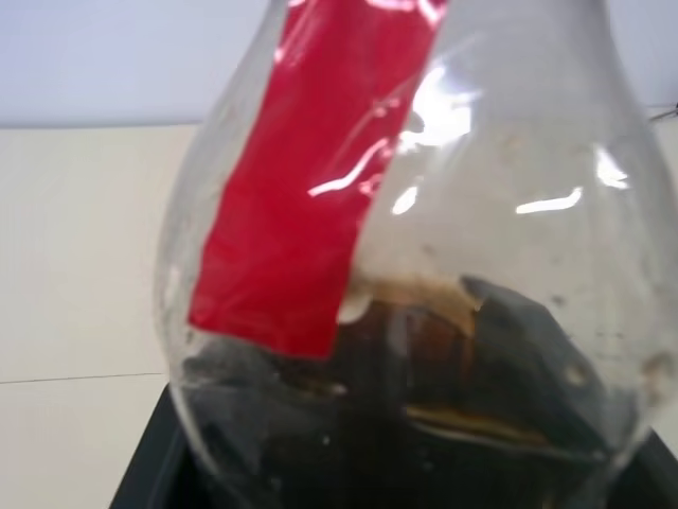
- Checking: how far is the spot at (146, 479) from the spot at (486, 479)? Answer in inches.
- Approximately 1.9 inches.
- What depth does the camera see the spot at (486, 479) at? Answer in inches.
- Close to 2.4 inches.
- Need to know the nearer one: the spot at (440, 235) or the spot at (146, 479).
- The spot at (146, 479), it seems.
